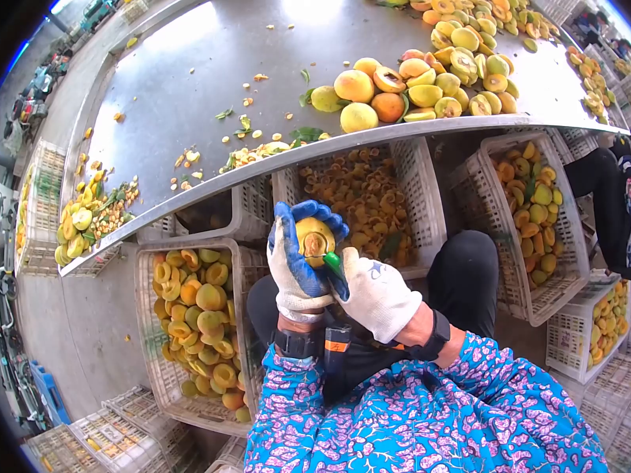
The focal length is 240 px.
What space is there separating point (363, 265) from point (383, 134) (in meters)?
0.204

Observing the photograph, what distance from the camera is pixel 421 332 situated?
0.231 metres

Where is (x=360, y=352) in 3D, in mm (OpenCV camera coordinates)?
(75, 199, 377)

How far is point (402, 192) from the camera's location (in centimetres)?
68.9

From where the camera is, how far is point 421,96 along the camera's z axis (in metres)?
0.338

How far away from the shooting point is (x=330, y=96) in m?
0.379

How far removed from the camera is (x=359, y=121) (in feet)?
1.162

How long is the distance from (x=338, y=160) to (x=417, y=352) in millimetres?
690

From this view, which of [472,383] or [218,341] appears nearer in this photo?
[472,383]

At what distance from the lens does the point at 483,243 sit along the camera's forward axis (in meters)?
0.310

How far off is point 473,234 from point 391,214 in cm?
35.0

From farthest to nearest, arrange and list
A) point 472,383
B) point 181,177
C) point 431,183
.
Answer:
1. point 431,183
2. point 181,177
3. point 472,383

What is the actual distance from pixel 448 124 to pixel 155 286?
0.786m

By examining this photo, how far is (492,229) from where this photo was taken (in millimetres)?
559

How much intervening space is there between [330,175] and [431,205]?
0.378 m

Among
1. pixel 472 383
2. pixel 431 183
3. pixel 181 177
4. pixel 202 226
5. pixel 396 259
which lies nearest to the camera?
pixel 472 383

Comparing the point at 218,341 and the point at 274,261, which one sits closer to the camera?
the point at 274,261

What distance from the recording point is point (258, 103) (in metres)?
0.423

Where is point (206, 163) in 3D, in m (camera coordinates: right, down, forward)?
(-0.211, -0.142, 0.421)

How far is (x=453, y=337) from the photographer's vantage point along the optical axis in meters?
0.231

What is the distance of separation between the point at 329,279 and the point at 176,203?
0.964 ft

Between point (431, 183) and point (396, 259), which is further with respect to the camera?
point (396, 259)

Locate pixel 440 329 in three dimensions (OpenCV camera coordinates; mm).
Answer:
(137, 103, 227)
